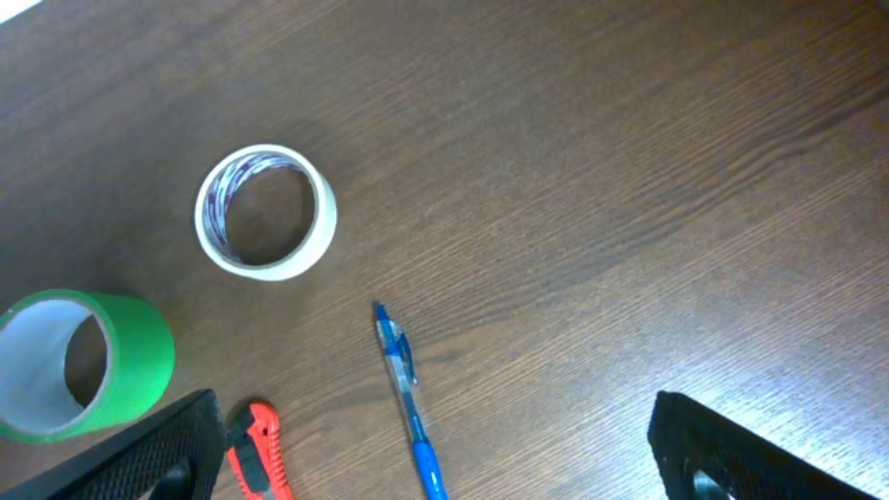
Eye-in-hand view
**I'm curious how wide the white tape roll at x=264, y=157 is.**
0.094 m

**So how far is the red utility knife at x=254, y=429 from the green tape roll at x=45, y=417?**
0.128 m

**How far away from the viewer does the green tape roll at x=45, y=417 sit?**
0.278 m

